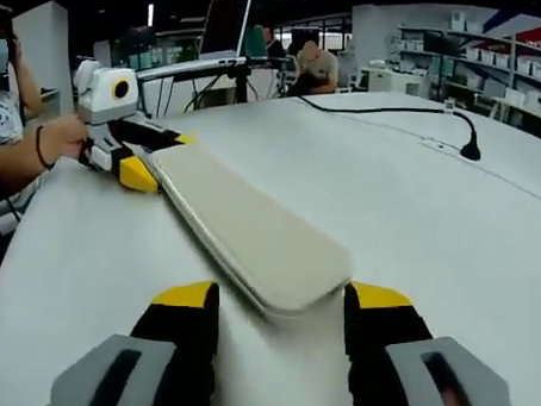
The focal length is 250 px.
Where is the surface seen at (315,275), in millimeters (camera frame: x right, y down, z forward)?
(21, 36, 119)

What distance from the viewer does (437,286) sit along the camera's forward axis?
129 millimetres

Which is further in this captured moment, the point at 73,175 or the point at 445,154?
the point at 445,154

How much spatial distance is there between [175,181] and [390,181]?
21.3 cm

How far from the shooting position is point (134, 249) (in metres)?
0.171

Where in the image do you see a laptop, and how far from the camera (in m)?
(224, 18), 0.568 m

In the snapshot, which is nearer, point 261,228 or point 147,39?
point 261,228

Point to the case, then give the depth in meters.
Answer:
[244, 231], 0.151 meters

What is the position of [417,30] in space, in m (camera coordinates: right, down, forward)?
(2.940, -3.361, 3.480)

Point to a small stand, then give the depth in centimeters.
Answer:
[468, 147], 29.0 centimeters

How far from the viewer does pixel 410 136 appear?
1.251 feet

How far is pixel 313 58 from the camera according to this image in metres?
1.993

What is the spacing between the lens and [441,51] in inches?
92.40

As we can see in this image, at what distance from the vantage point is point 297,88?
6.939 ft

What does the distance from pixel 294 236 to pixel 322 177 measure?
132 millimetres

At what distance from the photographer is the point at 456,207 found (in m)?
0.197

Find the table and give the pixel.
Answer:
(84, 280)

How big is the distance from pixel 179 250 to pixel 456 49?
155.53 inches

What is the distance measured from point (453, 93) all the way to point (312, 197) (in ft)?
15.916

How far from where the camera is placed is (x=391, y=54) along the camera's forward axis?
13.666ft

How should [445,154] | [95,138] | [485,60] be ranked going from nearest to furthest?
1. [95,138]
2. [445,154]
3. [485,60]
